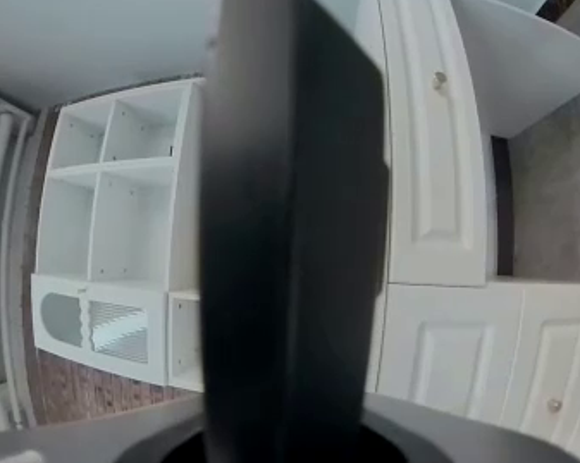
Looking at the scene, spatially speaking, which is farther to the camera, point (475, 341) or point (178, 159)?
point (178, 159)

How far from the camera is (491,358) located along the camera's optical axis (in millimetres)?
293

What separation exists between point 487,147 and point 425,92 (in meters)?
0.849

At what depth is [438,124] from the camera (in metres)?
0.338

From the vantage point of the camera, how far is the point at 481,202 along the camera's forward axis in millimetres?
319

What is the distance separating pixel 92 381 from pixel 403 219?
1.533 metres

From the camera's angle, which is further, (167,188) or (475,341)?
(167,188)

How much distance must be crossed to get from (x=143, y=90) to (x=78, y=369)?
1.347m

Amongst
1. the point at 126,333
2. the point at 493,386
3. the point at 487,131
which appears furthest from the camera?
the point at 487,131

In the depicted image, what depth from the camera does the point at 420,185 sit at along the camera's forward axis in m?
0.330

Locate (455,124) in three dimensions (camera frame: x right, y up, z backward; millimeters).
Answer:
(238, 160, -335)

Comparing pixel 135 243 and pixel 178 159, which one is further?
pixel 135 243

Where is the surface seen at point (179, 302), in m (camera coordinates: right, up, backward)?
(-0.336, -0.211, -0.741)

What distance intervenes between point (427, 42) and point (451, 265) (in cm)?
36.0

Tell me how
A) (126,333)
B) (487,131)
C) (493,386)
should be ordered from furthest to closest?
(487,131), (126,333), (493,386)

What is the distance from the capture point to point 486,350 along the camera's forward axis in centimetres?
29.5

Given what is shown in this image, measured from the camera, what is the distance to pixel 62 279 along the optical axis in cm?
73.1

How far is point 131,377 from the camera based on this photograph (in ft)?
2.205

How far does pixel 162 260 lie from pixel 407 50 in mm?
994

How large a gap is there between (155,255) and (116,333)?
0.350m

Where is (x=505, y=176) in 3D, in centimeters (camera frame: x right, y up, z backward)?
(87.7, 24.5, -89.6)

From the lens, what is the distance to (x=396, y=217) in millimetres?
329

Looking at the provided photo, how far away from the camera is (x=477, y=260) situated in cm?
31.1
